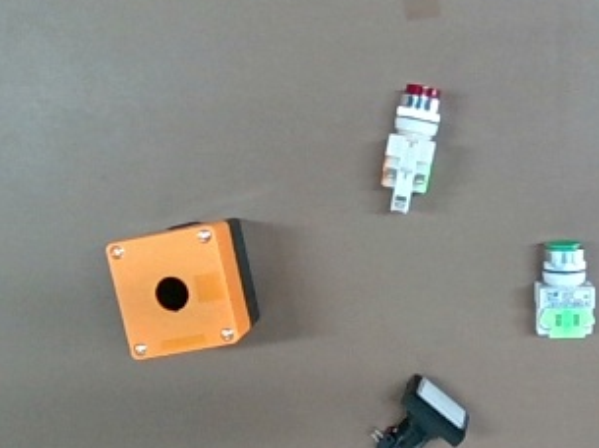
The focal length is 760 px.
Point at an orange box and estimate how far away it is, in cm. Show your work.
Pixel: (181, 278)
Opposite edges: (118, 303), (251, 275)
Size in pixels = √((251 - 118)² + (303 - 275)²) = 136 px
Physical size ≈ 8.6 cm
Depth = focal length × physical size / size in pixels = 760 × 8.6 / 136 = 48.1 cm
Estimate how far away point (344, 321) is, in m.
0.546
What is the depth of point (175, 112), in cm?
52.7
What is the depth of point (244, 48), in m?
0.519
